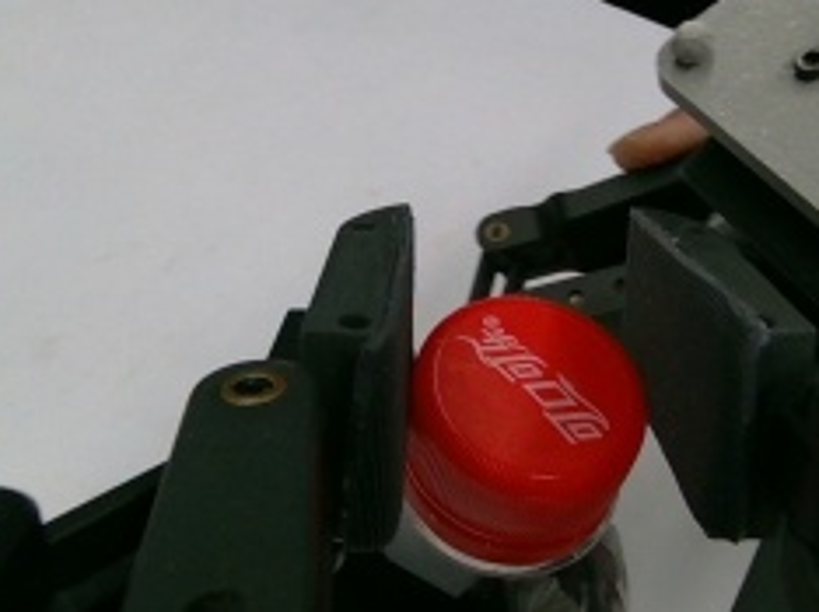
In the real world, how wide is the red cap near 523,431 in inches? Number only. 1.1
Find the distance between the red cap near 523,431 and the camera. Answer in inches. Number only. 3.7
